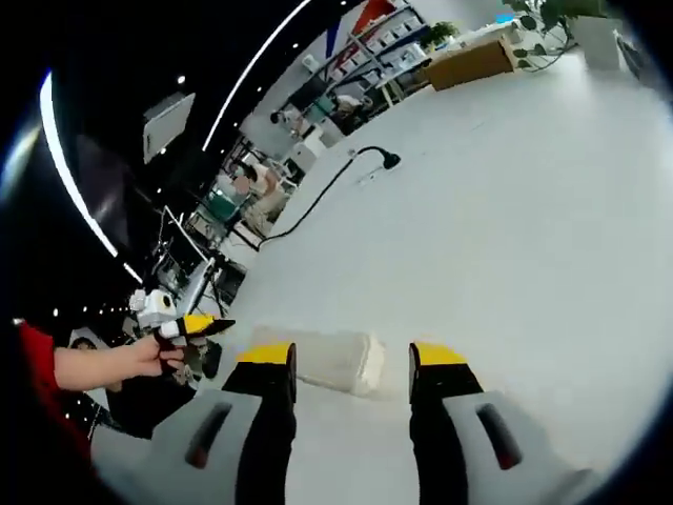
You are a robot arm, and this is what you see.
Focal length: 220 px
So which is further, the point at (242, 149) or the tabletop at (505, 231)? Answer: The point at (242, 149).
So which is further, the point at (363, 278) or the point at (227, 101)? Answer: The point at (227, 101).
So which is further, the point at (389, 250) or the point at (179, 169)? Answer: The point at (179, 169).
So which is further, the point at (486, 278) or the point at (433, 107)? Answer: The point at (433, 107).
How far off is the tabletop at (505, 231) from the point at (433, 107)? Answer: About 19.7 inches.
